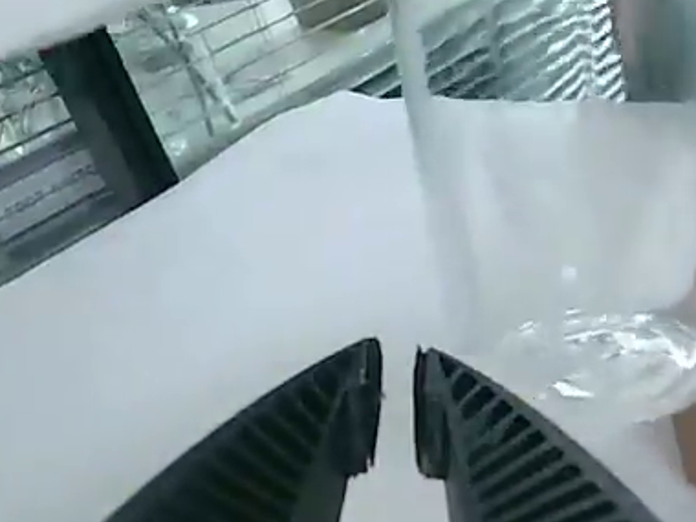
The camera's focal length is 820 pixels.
1. From the camera's point of view, which is nearer: the spot at pixel (52, 319) or the spot at pixel (163, 491)? Tell me briefly.
Should be the spot at pixel (163, 491).
2. Compute the depth of the spot at pixel (149, 500) in camera coordinates. Answer in m. No need to be exact. Tell me briefly.
Roughly 0.10 m from the viewpoint.
3. What's the range from the camera to the spot at pixel (30, 112), in m? No need to be exact. Tell me briefly.
The camera is 0.71 m from the spot at pixel (30, 112).
